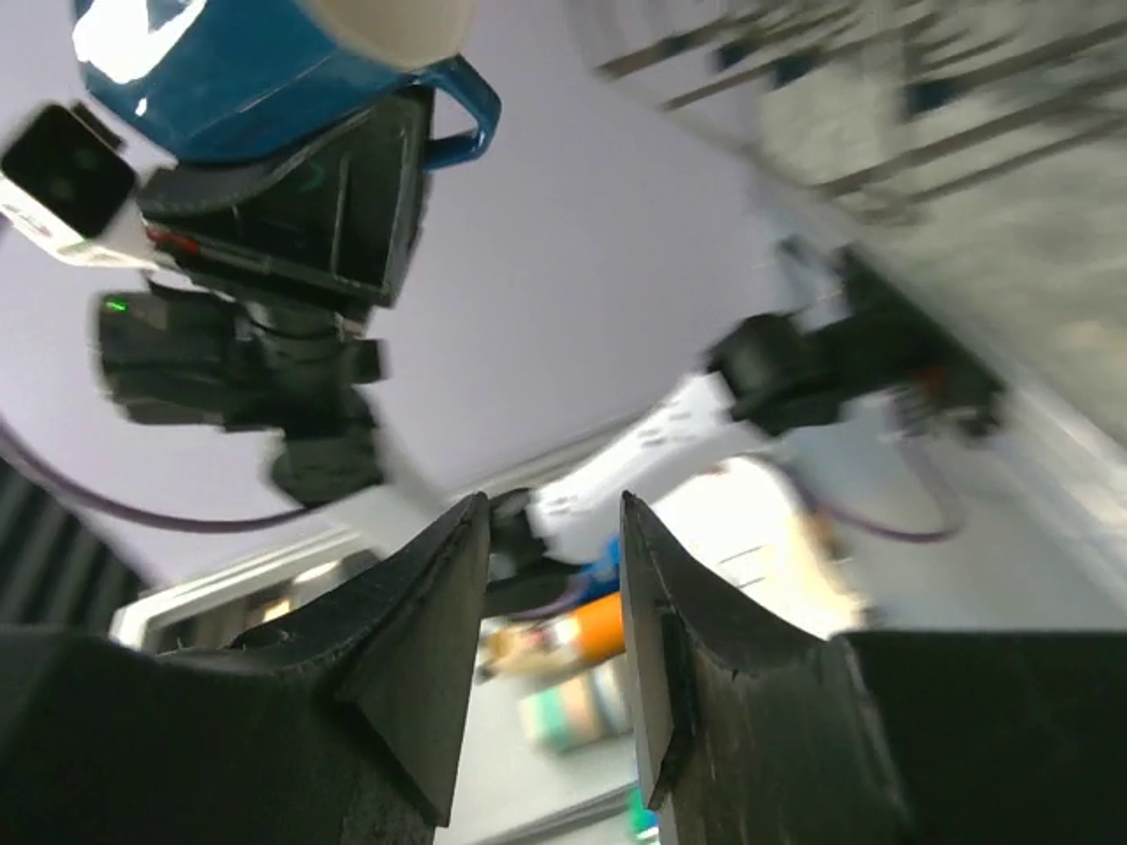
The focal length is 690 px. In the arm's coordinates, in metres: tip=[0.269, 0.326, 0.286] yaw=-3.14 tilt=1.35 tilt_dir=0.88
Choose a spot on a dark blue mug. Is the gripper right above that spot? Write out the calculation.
Dark blue mug: at (229, 71)
Going straight down, the gripper lands: right of the picture
Gap right in the picture ≈ -0.139 m
Gap up in the picture ≈ -0.074 m
Picture right, in the arm's axes = (cos(yaw), sin(yaw)) = (cos(-3.14), sin(-3.14)) = (-1.000, -0.002)
Picture up, in the arm's axes = (-sin(yaw), cos(yaw)) = (0.002, -1.000)
Move = gap right × picture right + gap up × picture up = -0.139 × (-1.000, -0.002) + (-0.074) × (0.002, -1.000) = (0.139, 0.074) m
New position = tip + move = (0.269, 0.326) + (0.139, 0.074) = (0.408, 0.400) m
Distance to move = √(0.139² + 0.074²) = 0.157 m
Lined up (within 0.02 m)? 0.157 ≥ 0.02, so no
